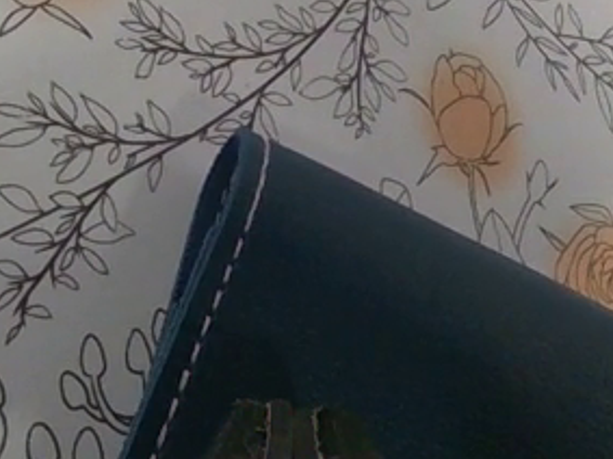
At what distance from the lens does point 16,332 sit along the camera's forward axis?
105 millimetres

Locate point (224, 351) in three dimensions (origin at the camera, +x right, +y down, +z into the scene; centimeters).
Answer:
(-0.9, 1.3, 10.7)

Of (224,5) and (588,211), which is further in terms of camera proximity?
(588,211)

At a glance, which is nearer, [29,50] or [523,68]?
[29,50]

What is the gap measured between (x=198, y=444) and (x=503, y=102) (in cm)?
8.0

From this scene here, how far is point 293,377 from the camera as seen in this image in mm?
110

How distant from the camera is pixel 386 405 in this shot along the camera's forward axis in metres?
0.114

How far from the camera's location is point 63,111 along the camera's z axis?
11.4cm

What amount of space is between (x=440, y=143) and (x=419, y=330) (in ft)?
0.127

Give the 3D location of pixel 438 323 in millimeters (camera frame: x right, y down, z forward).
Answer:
(16, 11, 119)

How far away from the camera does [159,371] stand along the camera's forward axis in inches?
4.22

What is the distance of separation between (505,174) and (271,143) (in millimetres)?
49

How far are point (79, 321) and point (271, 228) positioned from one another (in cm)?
2.5

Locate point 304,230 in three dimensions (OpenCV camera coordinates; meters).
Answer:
(0.000, 0.000, 0.114)

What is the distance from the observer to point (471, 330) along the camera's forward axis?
4.74 inches

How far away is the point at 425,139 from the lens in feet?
0.473

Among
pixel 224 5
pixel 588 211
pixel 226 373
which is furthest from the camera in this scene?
pixel 588 211

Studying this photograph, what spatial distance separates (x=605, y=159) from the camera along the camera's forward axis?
16.5cm

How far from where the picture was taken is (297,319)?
0.111 metres

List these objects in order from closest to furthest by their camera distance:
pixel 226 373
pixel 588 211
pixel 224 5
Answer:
pixel 226 373 → pixel 224 5 → pixel 588 211

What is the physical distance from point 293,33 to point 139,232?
1.58 inches

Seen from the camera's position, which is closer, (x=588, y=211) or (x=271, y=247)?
(x=271, y=247)
